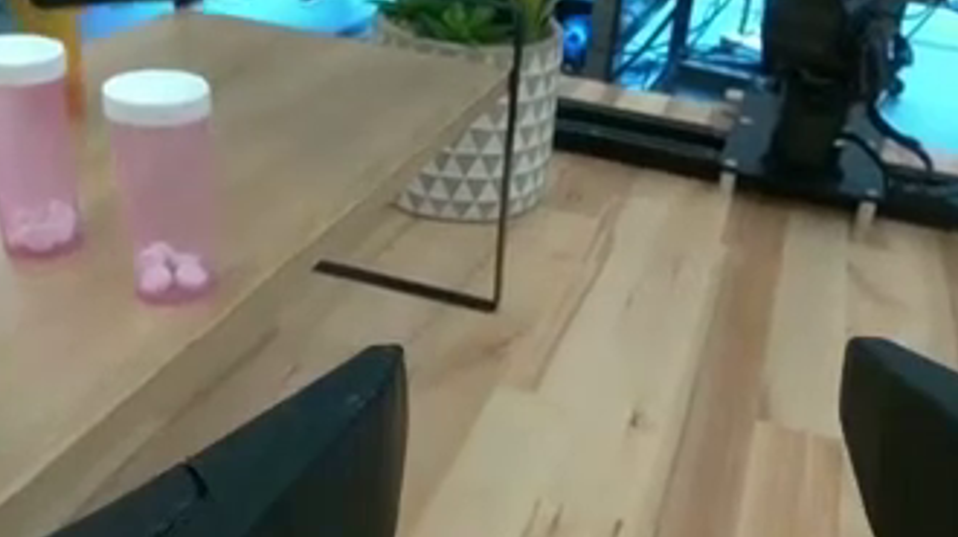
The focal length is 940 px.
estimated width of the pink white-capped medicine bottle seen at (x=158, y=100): 1.0 inches
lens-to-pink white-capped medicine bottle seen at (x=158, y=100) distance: 9.6 inches
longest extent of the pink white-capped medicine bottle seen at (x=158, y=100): 2.6 inches
